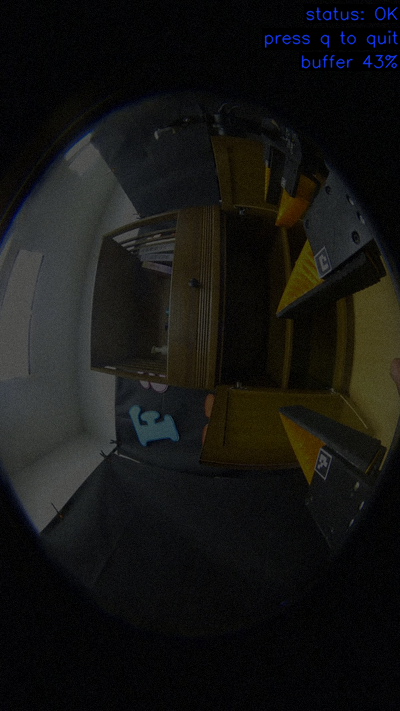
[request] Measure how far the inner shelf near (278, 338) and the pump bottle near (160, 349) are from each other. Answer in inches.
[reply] 22.0
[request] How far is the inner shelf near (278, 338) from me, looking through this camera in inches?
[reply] 19.6
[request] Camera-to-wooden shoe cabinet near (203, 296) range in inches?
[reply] 16.8
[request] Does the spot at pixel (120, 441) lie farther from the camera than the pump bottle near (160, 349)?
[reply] Yes
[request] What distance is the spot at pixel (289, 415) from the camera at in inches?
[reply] 5.0
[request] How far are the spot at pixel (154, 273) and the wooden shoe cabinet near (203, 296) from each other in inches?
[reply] 20.5
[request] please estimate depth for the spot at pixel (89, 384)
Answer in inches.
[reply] 59.9
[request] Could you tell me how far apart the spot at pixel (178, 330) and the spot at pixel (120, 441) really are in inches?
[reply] 38.3
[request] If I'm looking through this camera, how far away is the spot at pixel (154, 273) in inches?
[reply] 30.9
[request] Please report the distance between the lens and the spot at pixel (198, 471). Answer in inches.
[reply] 29.9
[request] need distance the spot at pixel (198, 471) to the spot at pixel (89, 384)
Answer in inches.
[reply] 61.5
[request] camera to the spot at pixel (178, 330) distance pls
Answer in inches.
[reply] 17.8
